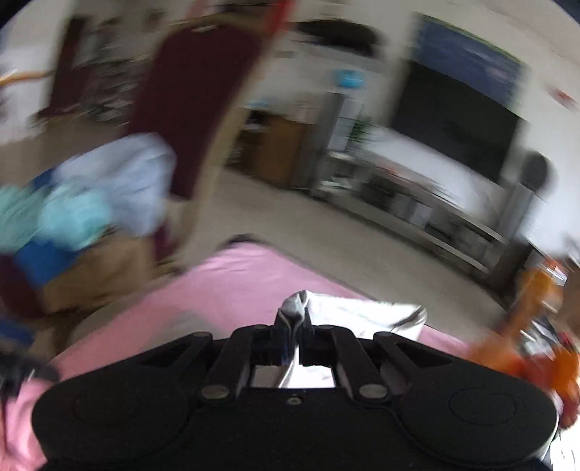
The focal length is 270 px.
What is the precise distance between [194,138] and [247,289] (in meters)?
0.313

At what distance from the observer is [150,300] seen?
14.86 inches

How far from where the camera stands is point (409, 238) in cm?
221.3

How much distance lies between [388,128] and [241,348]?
2.434m

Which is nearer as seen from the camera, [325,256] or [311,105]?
[325,256]

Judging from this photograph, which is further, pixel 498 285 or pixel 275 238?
pixel 498 285

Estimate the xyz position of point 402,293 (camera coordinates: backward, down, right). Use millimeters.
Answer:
(-1386, 235, 581)

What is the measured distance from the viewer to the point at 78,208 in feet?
0.888

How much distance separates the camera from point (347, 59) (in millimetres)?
1940

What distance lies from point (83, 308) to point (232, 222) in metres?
1.251

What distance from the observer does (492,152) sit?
174.4 cm

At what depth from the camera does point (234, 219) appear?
1.525 meters

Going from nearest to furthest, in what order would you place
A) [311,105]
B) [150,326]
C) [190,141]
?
[150,326] < [190,141] < [311,105]

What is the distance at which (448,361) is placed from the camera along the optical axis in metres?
0.063

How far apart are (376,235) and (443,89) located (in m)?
1.420

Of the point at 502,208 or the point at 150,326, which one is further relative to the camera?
the point at 502,208

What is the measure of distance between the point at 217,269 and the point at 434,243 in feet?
6.879

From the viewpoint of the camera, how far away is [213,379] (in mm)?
57

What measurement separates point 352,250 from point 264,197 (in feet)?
2.564

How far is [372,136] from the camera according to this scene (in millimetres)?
2175

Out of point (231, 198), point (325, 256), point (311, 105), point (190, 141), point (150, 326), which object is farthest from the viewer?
point (311, 105)

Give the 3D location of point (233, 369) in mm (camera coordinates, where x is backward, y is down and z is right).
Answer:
(-62, 30, -16)

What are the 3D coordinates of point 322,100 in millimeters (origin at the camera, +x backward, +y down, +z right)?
(-2148, -1346, 235)
